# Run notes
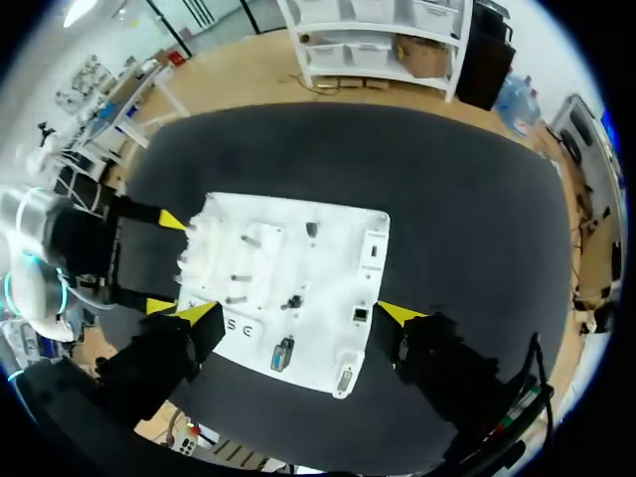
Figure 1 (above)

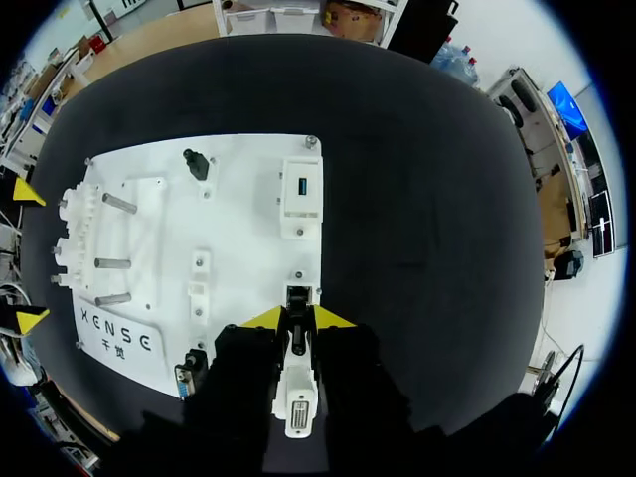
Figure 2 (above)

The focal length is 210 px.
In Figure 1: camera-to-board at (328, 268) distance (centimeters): 25.8
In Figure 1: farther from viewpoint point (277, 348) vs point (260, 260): point (260, 260)
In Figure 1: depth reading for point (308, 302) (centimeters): 25.2
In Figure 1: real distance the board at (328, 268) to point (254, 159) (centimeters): 22.5
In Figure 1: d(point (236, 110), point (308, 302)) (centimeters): 42.9
